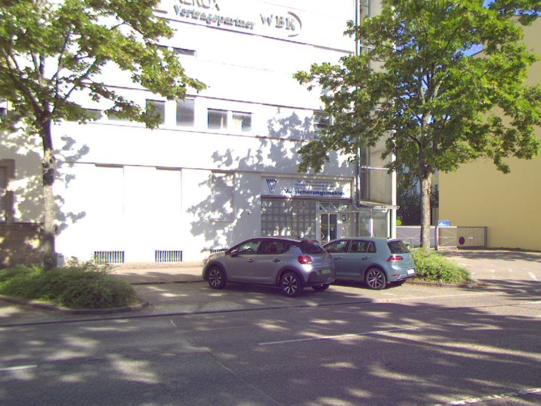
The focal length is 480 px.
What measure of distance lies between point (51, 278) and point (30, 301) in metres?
0.80

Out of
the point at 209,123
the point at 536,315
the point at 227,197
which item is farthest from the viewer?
the point at 209,123

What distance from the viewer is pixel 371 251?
14.0 metres

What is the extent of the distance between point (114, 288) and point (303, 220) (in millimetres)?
12931

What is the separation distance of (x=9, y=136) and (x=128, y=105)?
7767 millimetres

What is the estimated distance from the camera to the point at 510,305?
10.1 meters

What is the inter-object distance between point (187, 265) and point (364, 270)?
7.91 meters

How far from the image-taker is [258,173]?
21.6 meters

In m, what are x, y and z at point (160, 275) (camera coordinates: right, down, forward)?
(-3.47, 2.21, 15.55)

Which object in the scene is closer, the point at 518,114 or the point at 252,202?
the point at 518,114

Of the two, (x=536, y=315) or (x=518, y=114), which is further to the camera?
(x=518, y=114)

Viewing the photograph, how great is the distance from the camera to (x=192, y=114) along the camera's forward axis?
67.3ft

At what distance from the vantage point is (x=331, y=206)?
893 inches

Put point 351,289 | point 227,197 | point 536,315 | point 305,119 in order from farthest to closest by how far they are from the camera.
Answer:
1. point 305,119
2. point 227,197
3. point 351,289
4. point 536,315

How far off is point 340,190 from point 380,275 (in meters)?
9.70

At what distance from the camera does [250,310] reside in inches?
396

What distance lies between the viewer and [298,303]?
11198 mm

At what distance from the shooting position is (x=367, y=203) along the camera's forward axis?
22.7 meters

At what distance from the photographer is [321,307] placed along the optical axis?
1016 centimetres

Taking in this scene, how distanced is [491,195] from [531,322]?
31.3m

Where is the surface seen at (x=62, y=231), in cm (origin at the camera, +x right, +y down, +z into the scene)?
(-768, 105, 1842)

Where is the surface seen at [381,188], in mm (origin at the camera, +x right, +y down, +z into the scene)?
(5674, -679, 24420)

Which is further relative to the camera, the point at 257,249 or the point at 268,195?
the point at 268,195
